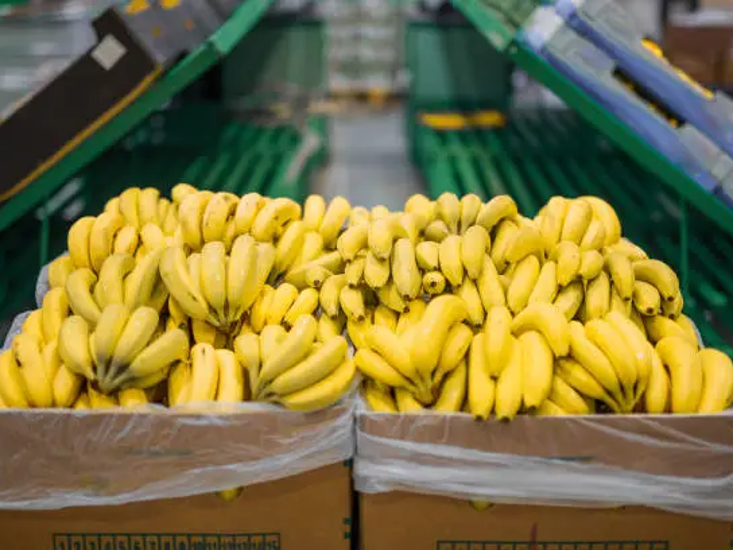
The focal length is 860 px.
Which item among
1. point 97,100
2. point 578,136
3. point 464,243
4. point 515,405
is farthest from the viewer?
point 578,136

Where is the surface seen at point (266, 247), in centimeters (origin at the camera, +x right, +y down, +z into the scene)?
(-28, -8, 240)

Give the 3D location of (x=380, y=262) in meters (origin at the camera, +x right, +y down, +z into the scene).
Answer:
(0.04, -0.03, 2.28)

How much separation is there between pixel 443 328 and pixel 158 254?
0.80 metres

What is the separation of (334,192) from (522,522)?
510 centimetres

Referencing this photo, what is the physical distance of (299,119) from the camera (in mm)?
6823

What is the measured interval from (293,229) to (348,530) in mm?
899

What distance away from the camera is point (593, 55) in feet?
11.1

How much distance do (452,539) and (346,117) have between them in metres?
9.03

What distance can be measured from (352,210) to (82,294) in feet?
3.02

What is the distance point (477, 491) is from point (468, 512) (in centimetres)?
8

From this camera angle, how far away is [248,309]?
2.30 m

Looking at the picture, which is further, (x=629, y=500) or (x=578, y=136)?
(x=578, y=136)

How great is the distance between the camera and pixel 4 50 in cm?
991

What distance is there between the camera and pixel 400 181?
7.39m

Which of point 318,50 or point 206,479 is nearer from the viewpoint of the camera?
point 206,479

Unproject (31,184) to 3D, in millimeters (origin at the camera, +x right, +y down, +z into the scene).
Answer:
(-1326, -360, 3380)

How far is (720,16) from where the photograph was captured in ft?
24.2

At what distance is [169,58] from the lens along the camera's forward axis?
361 cm

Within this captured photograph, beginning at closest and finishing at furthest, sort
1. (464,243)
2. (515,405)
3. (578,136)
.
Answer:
(515,405), (464,243), (578,136)

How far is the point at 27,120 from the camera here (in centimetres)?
329

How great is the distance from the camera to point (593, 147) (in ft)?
18.6
